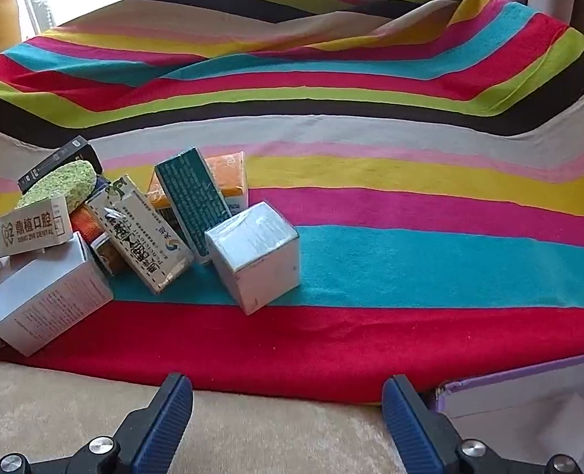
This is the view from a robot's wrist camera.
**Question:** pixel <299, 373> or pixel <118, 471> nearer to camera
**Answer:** Pixel <118, 471>.

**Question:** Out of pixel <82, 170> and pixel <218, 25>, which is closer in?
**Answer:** Pixel <82, 170>.

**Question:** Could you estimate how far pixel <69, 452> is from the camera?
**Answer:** 0.091 m.

